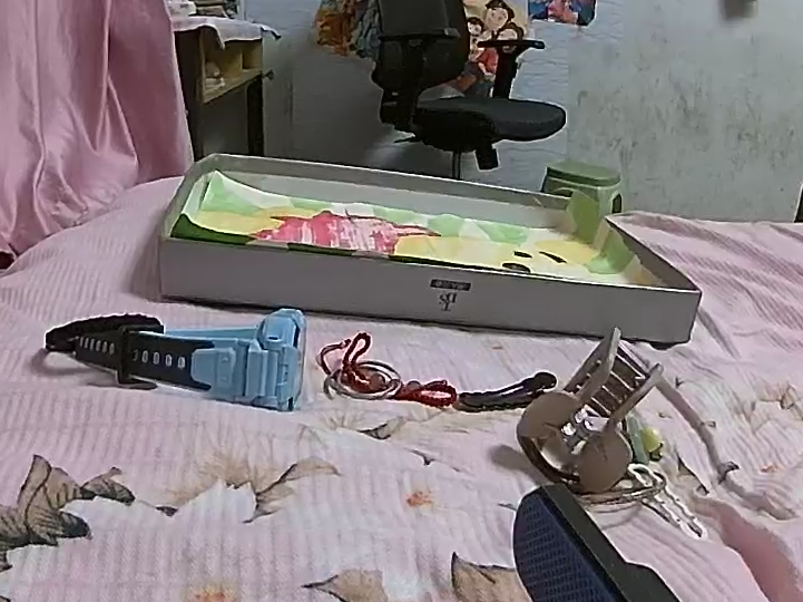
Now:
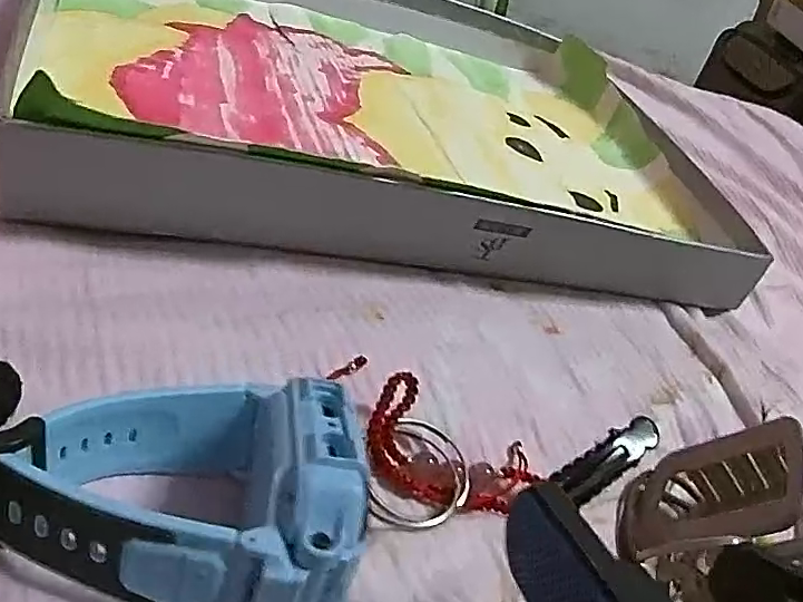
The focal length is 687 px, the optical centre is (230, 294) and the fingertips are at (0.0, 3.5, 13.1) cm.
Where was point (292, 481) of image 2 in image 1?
[264, 322]
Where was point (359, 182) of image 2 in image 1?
[354, 262]
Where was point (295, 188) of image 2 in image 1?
[317, 268]
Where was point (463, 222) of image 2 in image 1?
[423, 282]
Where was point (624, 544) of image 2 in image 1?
[521, 434]
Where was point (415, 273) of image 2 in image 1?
[405, 322]
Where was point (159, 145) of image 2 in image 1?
[244, 248]
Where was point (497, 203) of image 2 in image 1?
[442, 269]
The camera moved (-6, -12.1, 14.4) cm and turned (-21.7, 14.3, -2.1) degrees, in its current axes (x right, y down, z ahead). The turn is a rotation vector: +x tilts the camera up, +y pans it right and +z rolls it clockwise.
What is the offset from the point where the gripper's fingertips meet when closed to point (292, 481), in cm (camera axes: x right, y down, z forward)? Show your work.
Match in image 1: (264, 322)
Lens distortion: small
Without the rotation = (264, 322) rotated by (21.7, -14.3, 2.1) degrees = (89, 47)
Disparity in y = 47 - 481 = -434 px
Pixels from centre = 47 - 294 = -247 px
Depth = (focal length · move down - pixels from centre · move ahead) / disparity = (687 · (-12.1) - (-247) · 14.4) / (-434) = (-8312.7 - (-3556.8)) / (-434) = -4755.9 / (-434) = 11.0 cm
Right of the camera = (x - centre x) · depth / focal length = (292 - 230) · 11.0 / 687 = 1.0 cm
Down from the camera = (y - centre y) · depth / focal length = (481 - 294) · 11.0 / 687 = 3.0 cm
Offset = (right, down, depth) - fingertips = (1.0, 3.0, 11.0) - (0.0, 3.5, 13.1) = (1.0, -0.5, -2.1) cm
Between the fingers? maybe
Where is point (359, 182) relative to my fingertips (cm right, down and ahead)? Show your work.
Match in image 1: (354, 262)
Lens distortion: small
Without the rotation = (354, 262) rotated by (21.7, -14.3, 2.1) degrees = (189, -14)
Disparity in y = -14 - 182 = -196 px
Pixels from centre = -14 - 294 = -308 px
Depth = (focal length · move down - pixels from centre · move ahead) / disparity = (687 · (-12.1) - (-308) · 14.4) / (-196) = (-8312.7 - (-4435.2)) / (-196) = -3877.5 / (-196) = 19.8 cm
Right of the camera = (x - centre x) · depth / focal length = (359 - 230) · 19.8 / 687 = 3.7 cm
Down from the camera = (y - centre y) · depth / focal length = (182 - 294) · 19.8 / 687 = -3.2 cm
Offset = (right, down, depth) - fingertips = (3.7, -3.2, 19.8) - (0.0, 3.5, 13.1) = (3.7, -6.7, 6.7) cm
Between the fingers? no
